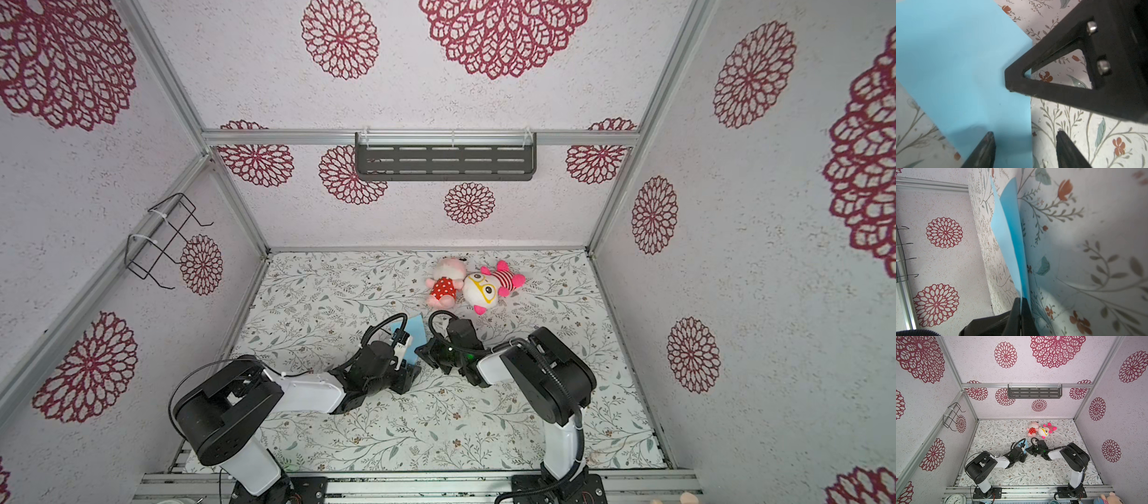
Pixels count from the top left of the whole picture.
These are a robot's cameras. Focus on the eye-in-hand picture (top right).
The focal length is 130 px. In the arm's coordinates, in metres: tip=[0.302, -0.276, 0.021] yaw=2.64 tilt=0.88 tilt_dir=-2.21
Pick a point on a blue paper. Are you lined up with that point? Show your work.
Blue paper: pixel (945, 48)
Spot straight below the gripper: (1023, 137)
Offset right in the picture ≈ -0.077 m
Offset up in the picture ≈ 0.074 m
Picture right, in the arm's axes = (cos(yaw), sin(yaw)) = (cos(2.64), sin(2.64)) = (-0.877, 0.481)
Picture up, in the arm's axes = (-sin(yaw), cos(yaw)) = (-0.481, -0.877)
Move = offset right × picture right + offset up × picture up = -0.077 × (-0.877, 0.481) + 0.074 × (-0.481, -0.877) = (0.032, -0.102) m
Goal = tip + move = (0.302, -0.276) + (0.032, -0.102) = (0.334, -0.378) m
Distance to move = √(0.032² + (-0.102)²) = 0.107 m
Lined up (within 0.02 m)? 0.107 ≥ 0.02, so no
